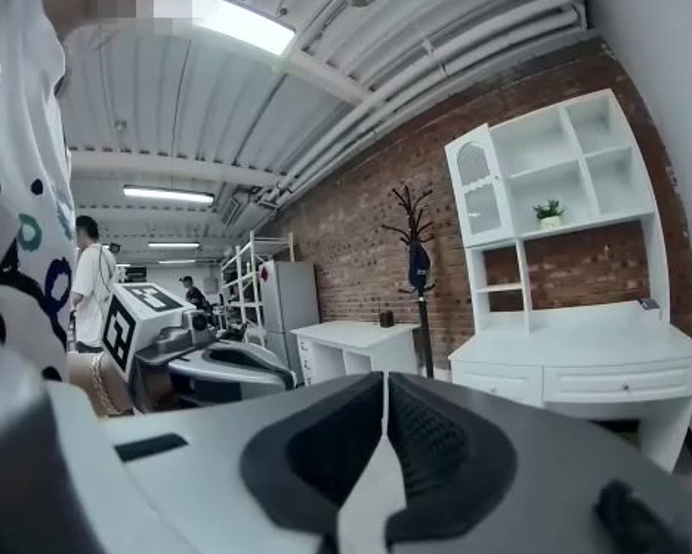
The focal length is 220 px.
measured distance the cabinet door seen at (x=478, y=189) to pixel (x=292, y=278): 226 cm
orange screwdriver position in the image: No orange screwdriver in view
